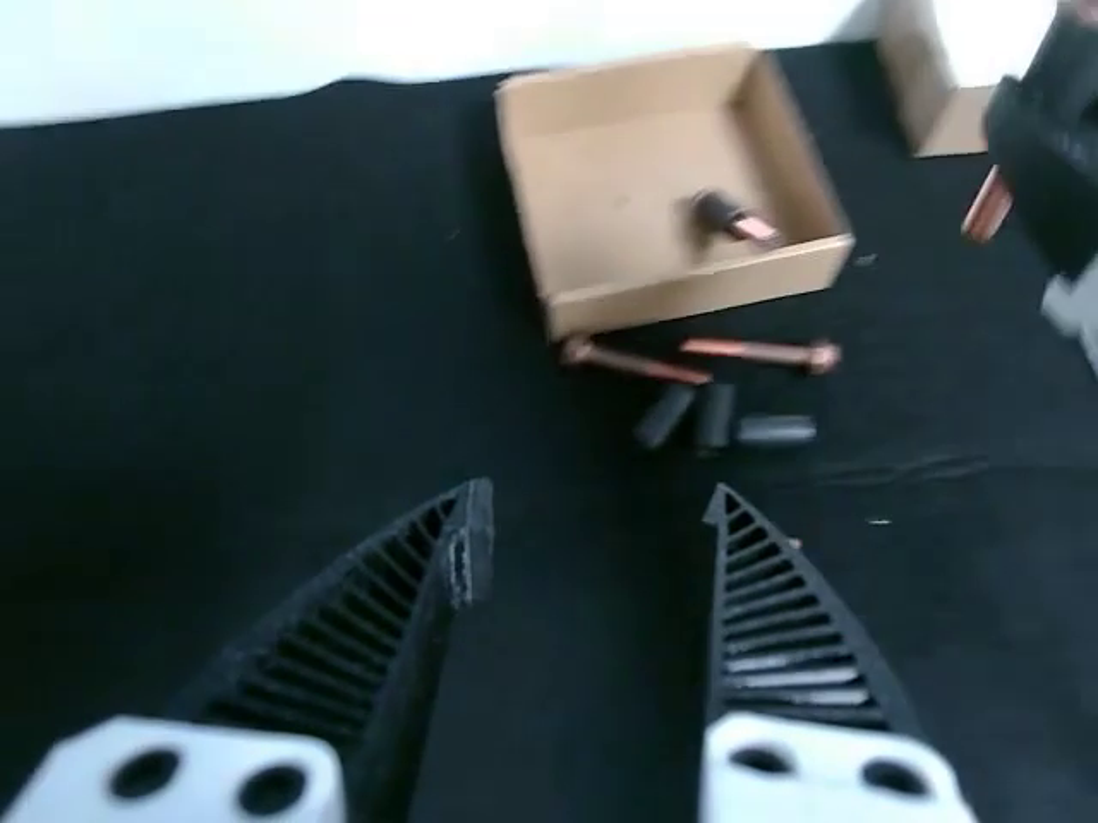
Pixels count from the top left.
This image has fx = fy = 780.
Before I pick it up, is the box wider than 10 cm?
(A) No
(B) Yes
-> B
